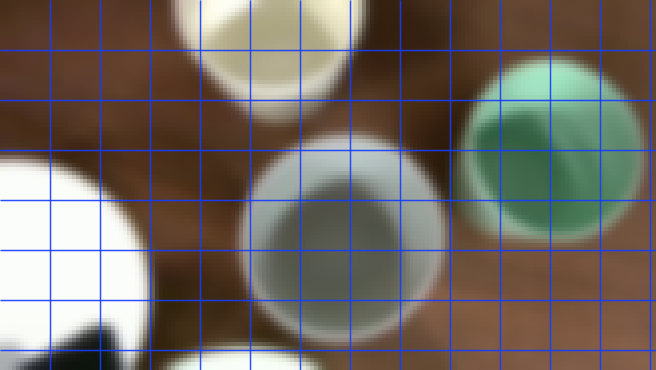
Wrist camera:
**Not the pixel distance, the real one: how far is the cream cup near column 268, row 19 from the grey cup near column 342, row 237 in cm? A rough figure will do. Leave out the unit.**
12

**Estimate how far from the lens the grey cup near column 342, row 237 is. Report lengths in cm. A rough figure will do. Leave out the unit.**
31

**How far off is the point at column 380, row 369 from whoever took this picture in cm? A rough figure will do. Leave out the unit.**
31

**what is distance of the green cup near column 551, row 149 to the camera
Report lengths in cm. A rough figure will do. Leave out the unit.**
31

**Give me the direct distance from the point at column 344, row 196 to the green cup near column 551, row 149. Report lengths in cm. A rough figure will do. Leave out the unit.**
11

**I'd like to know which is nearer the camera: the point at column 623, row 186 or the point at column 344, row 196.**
point at column 623, row 186

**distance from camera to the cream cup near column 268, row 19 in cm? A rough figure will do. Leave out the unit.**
32

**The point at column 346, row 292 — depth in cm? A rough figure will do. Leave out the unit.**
31

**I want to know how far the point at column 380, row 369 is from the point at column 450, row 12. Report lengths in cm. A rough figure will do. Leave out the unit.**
20

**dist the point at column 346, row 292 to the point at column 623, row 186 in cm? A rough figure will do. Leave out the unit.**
14

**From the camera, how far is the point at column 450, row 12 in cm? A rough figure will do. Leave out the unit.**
35

